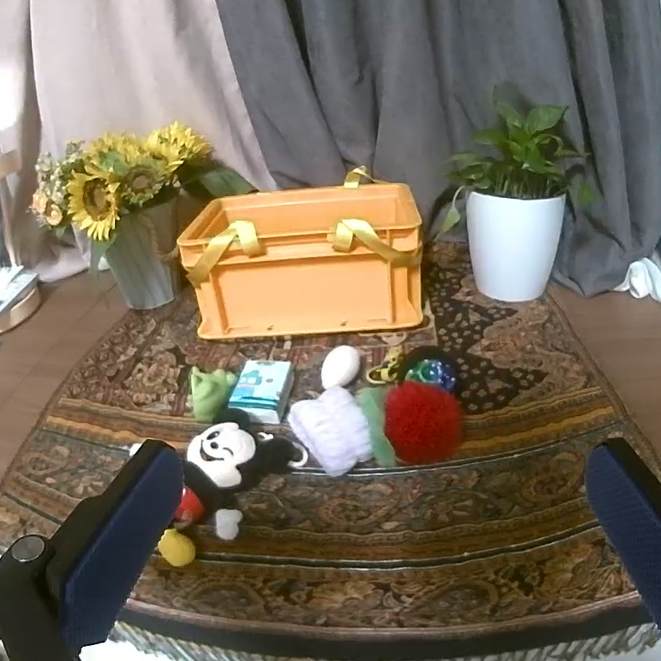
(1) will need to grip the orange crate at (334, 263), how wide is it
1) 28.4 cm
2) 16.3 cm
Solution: 1) 28.4 cm
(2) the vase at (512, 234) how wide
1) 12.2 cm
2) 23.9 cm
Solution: 1) 12.2 cm
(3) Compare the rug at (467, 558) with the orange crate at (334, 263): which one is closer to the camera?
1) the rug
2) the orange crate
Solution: 1) the rug
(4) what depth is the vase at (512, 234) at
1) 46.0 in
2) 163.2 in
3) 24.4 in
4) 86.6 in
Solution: 3) 24.4 in
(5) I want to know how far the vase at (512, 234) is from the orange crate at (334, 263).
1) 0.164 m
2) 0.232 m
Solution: 2) 0.232 m
